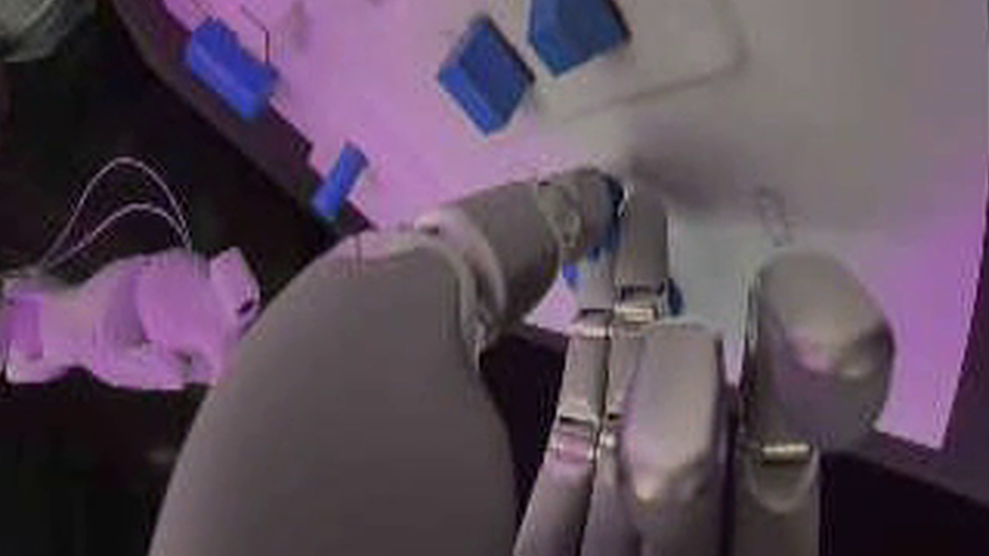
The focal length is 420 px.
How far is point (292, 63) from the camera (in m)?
0.21
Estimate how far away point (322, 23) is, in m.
0.16
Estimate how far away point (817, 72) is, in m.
0.07
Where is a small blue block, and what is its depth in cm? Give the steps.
Location: (486, 75)
Opposite edges: (457, 41), (514, 110)
Span in pixels = √((514 − 457)² + (110 − 41)²) = 89 px
True span ≈ 2.2 cm
Depth = focal length × true span ÷ span in pixels = 420 × 2.2 ÷ 89 = 10.4 cm
